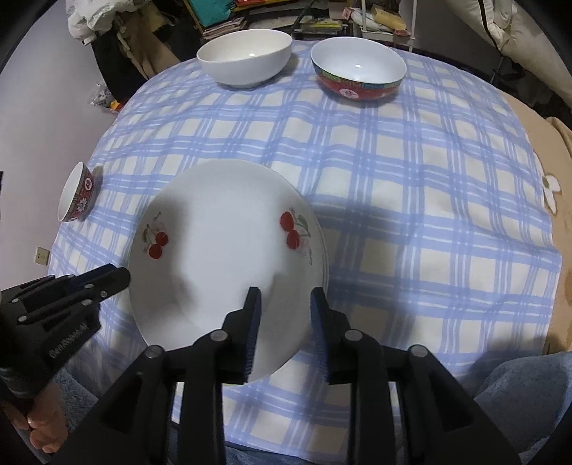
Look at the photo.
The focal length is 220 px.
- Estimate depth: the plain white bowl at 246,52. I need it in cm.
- The camera is 25.8 centimeters from the plain white bowl at 246,52.
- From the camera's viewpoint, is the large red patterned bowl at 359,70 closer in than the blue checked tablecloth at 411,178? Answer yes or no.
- no
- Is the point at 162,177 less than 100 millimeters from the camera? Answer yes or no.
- no
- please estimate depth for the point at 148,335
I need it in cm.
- The point at 148,335 sits about 14.5 centimeters away.
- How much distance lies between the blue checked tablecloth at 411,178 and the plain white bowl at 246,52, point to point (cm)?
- About 31.2 centimeters apart.
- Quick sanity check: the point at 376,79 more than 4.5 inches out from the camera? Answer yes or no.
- yes
